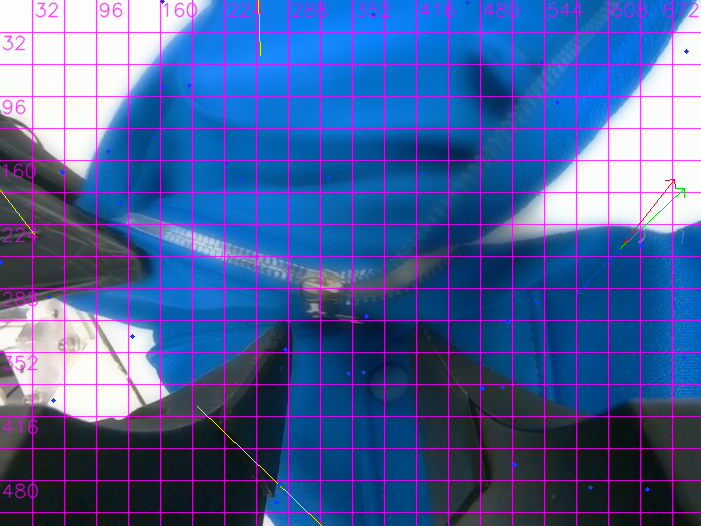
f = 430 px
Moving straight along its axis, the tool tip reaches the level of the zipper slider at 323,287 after 9 mm.
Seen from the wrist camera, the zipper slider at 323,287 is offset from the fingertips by 9 mm left.
